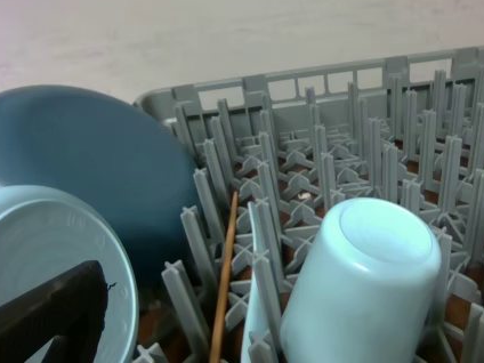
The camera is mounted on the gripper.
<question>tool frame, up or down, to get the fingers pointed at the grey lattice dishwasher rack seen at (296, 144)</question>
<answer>down</answer>
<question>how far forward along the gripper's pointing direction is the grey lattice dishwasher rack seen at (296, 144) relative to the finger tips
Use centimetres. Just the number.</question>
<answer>38.3</answer>
